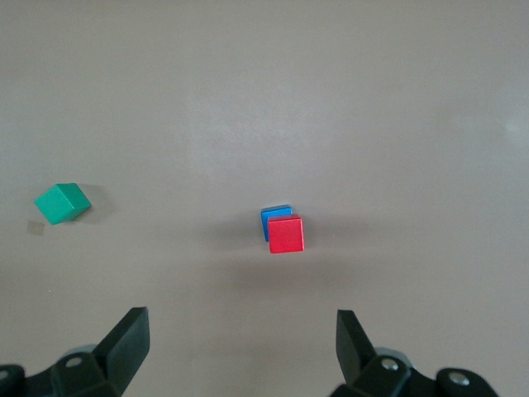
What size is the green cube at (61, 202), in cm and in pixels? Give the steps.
Actual size ≈ 5.9 cm
Edges: (51, 188), (73, 218)
Size in pixels = √((73 - 51)² + (218 - 188)²) = 37 px
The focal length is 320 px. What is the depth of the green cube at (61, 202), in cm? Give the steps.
Distance = focal length × actual size / size in pixels = 320 × 5.9 / 37 = 51.0 cm
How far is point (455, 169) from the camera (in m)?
0.548
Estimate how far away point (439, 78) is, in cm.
53.5
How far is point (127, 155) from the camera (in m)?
0.549
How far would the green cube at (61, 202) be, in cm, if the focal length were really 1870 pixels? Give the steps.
Distance = focal length × actual size / size in pixels = 1870 × 5.9 / 37 = 298.2 cm
